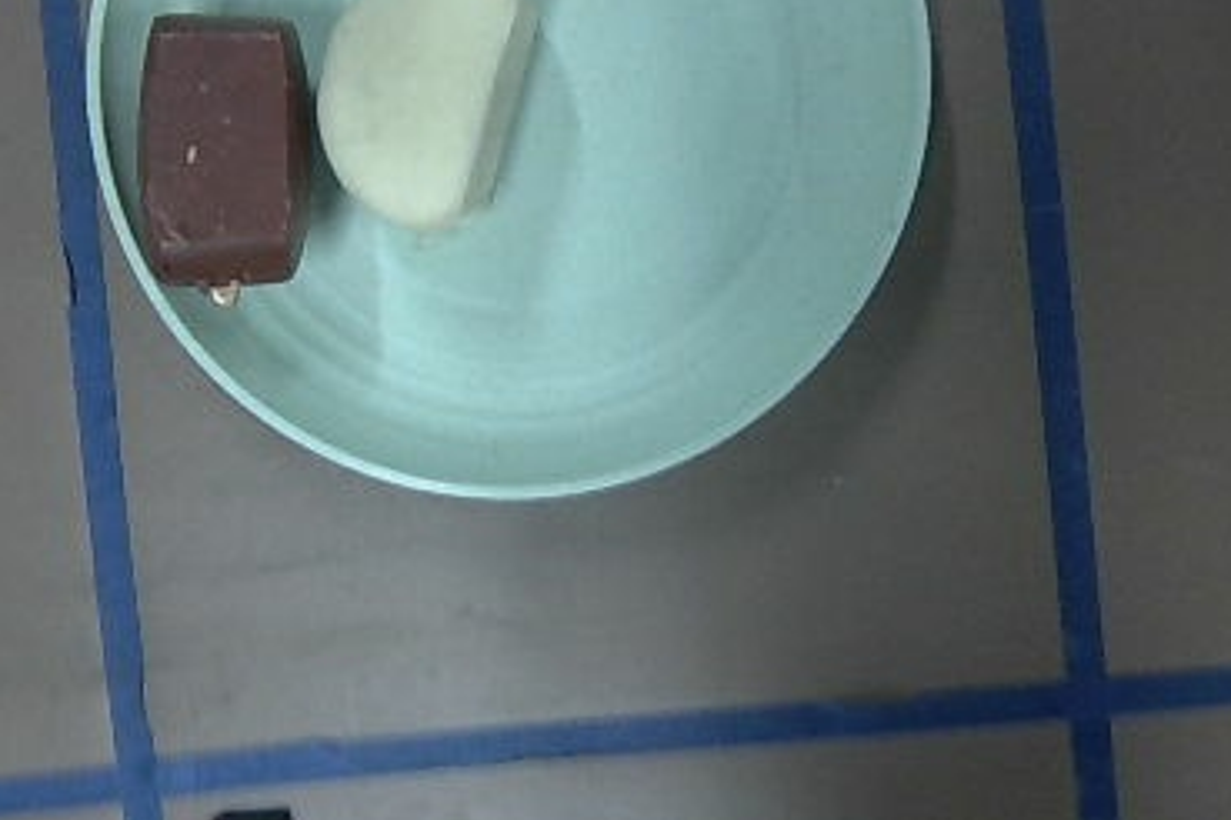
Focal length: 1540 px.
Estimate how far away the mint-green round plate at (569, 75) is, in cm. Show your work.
Physical span: about 20.0 cm
Edge pixels: (88, 75), (929, 75)
Span in the image = 929 - 88 = 841 px
Distance = focal length * physical span / span in the image = 1540 * 20.0 / 841 = 36.6 cm
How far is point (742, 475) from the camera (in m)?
0.388
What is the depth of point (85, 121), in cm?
39.4
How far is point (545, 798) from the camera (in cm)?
39.1
